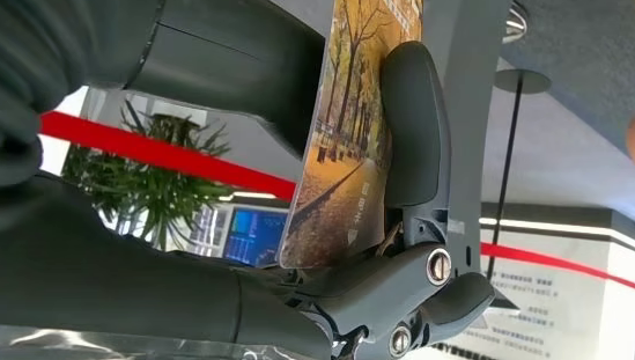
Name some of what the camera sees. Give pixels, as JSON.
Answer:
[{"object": "room key card", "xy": [353, 85]}]

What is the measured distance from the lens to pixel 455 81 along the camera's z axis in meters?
1.256

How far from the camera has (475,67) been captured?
130.1cm

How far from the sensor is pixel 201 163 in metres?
1.185

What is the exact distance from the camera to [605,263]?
4.741m
